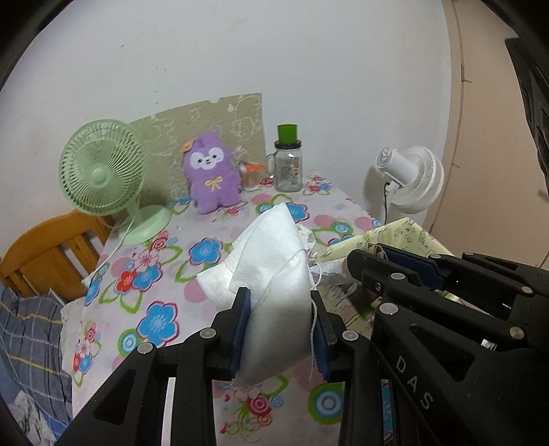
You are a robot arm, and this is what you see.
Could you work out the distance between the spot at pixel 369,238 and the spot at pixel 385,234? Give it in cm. 3 centimeters
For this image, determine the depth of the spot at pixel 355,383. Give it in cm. 5 centimeters
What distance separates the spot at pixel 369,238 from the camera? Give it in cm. 28 centimeters
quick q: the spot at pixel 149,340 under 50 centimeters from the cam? yes
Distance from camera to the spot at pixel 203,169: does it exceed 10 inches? yes
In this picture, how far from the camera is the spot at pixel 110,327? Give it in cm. 27 centimeters
